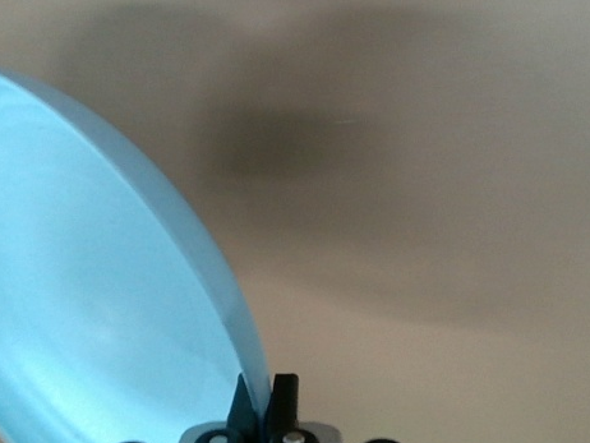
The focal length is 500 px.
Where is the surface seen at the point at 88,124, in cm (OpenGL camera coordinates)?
(-5.5, 2.6, -13.2)

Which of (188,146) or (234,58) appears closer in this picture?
(234,58)

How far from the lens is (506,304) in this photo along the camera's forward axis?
1.047ft

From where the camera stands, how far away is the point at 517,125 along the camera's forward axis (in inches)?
9.92

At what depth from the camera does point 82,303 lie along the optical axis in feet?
0.661

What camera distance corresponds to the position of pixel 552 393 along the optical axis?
354mm

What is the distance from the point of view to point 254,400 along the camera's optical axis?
0.452 ft

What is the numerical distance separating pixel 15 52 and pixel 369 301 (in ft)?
0.936

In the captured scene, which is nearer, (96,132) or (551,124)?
(96,132)

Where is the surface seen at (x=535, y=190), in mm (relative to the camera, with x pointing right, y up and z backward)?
(133, 17, -269)

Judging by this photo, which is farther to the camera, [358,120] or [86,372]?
[358,120]

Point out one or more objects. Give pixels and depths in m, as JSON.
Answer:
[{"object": "plate", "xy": [58, 278], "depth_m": 0.200}]

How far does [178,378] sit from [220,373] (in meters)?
0.025

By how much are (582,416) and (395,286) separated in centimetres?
17.7

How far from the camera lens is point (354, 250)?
0.329 metres

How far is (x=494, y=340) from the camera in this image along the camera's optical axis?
33.9 centimetres

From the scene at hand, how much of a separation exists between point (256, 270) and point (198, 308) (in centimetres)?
19.6

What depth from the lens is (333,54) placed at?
25.7cm
